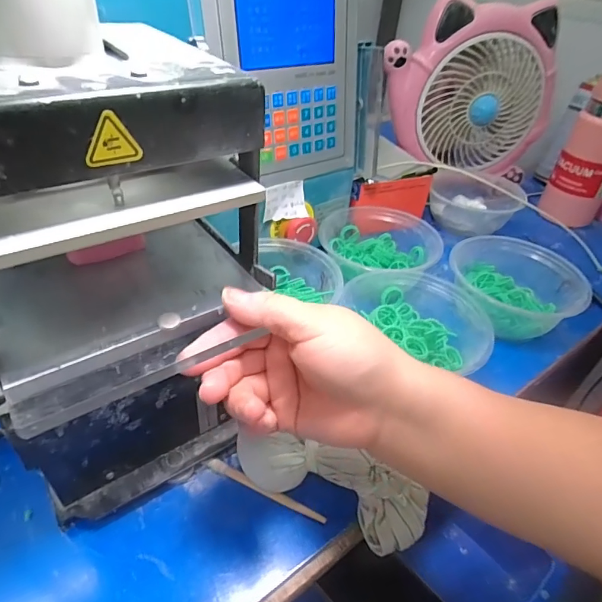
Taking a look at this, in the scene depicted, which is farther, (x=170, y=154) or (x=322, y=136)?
(x=322, y=136)

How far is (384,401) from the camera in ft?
0.699

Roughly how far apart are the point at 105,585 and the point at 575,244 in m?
0.623

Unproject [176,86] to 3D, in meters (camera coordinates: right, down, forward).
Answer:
(-0.050, -0.085, 0.173)

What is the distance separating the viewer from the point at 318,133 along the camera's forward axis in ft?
1.461

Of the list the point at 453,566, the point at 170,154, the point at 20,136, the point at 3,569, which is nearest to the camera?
the point at 20,136

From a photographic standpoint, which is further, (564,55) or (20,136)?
(564,55)

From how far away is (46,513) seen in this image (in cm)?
29.2

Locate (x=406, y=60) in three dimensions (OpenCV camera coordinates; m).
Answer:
(0.145, -0.328, 0.589)

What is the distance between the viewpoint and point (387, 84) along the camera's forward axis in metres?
0.608

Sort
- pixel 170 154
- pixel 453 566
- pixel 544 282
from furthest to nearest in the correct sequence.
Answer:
1. pixel 544 282
2. pixel 453 566
3. pixel 170 154

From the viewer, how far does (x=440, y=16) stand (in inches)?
21.63

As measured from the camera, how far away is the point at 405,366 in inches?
8.77

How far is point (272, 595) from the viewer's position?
0.270m

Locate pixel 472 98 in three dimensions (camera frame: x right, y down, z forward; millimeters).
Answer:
(238, -281, 601)

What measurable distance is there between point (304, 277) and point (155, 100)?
31.0 centimetres

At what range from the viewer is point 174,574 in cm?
26.9

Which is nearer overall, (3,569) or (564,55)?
(3,569)

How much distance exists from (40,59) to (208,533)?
0.942ft

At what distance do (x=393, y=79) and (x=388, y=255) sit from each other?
11.18 inches

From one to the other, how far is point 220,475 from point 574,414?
0.241 meters

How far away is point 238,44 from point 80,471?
34.5 centimetres

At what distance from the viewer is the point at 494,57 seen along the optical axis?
594 millimetres
